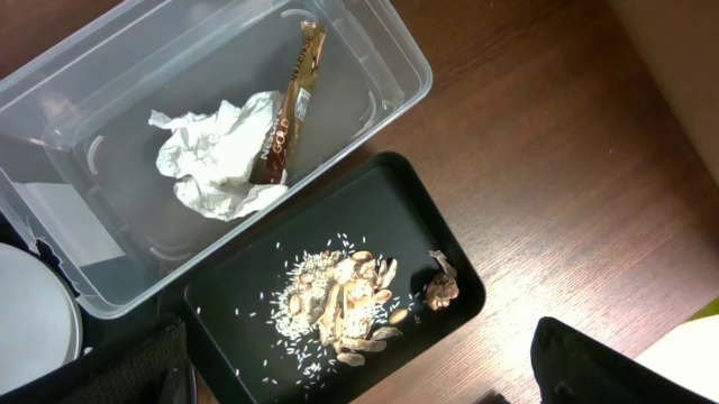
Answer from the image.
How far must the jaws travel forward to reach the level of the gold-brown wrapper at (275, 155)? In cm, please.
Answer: 24.7
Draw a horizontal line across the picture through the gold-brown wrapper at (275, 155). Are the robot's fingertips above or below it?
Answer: below
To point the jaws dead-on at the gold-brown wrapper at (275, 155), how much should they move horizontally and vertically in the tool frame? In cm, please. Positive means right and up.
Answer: -7.5, -2.9
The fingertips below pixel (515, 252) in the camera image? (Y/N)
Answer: Y
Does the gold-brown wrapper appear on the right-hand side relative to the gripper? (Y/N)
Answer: N
